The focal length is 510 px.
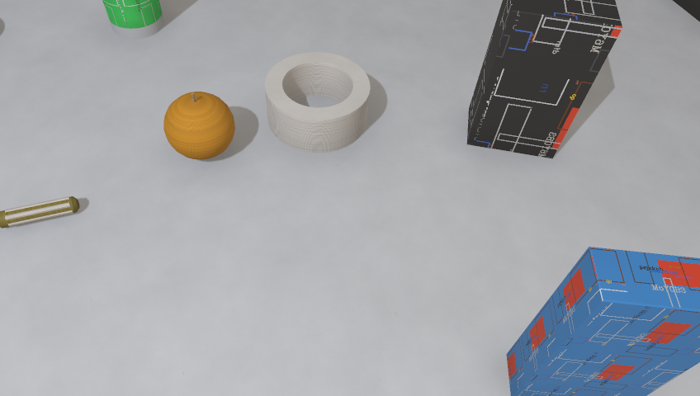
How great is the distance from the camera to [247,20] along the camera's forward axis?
70.0cm

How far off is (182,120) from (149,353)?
214 millimetres

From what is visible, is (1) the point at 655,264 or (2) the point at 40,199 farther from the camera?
(2) the point at 40,199

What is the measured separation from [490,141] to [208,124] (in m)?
0.299

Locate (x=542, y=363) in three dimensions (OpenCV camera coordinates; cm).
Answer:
(13.0, 11.1, 34.5)

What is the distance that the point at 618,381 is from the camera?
0.357 meters

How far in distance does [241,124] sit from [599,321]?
414 millimetres

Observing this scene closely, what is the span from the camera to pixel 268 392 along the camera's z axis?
39.3 cm

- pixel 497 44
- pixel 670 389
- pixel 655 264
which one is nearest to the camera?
pixel 655 264

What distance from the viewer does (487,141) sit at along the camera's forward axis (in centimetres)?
56.4

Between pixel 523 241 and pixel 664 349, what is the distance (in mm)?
192

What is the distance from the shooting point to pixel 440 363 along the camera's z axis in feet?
1.362

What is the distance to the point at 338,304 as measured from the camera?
1.452ft

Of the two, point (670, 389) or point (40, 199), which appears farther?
point (40, 199)

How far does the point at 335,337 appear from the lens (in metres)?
0.424

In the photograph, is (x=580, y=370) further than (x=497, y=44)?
No

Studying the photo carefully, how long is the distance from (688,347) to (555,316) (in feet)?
0.245

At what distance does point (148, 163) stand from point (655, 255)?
45.6 cm

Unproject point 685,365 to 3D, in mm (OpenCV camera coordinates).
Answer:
(214, 106, 327)

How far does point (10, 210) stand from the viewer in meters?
0.465

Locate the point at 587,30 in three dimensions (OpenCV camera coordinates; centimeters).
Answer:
(20.6, -14.5, 44.6)

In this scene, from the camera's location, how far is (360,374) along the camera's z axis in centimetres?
40.6

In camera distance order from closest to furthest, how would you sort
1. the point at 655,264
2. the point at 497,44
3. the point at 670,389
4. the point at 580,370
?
the point at 655,264 < the point at 580,370 < the point at 670,389 < the point at 497,44
